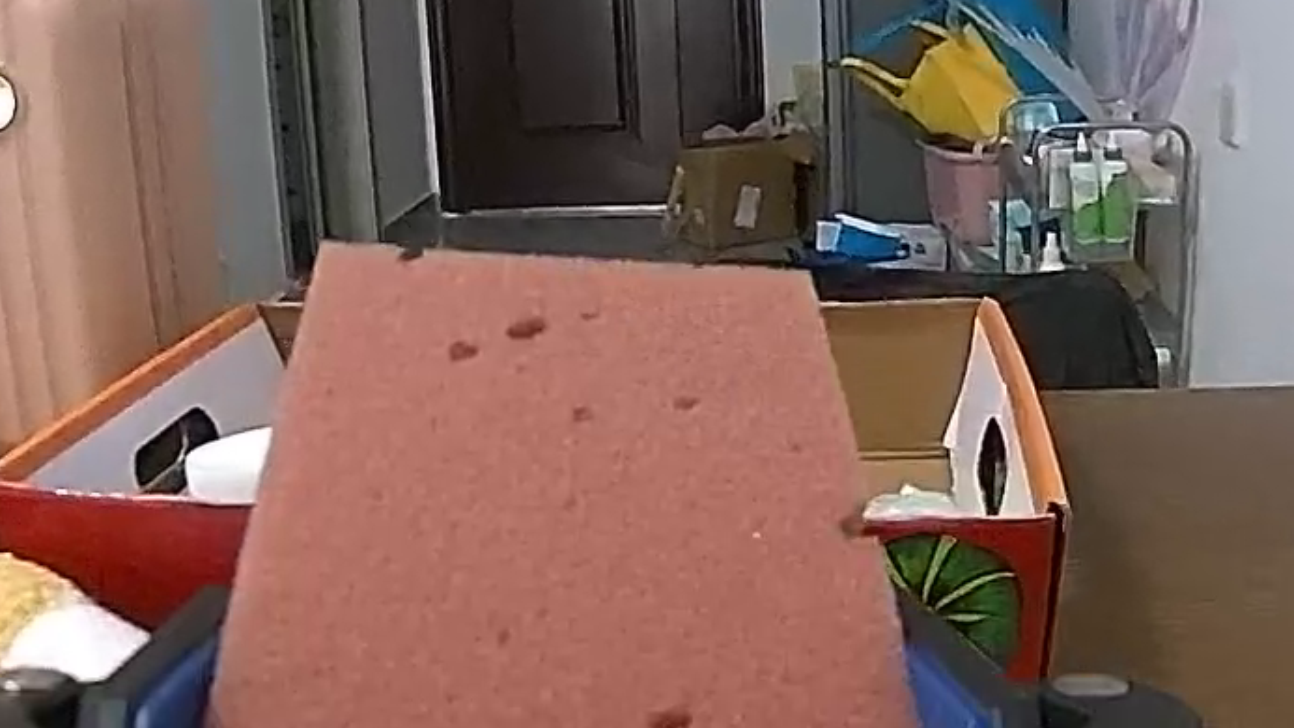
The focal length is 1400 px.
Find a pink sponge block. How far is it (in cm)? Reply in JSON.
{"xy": [562, 699], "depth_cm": 11.7}
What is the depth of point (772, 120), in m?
4.783
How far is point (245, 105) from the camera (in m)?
3.477
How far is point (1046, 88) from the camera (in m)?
2.482
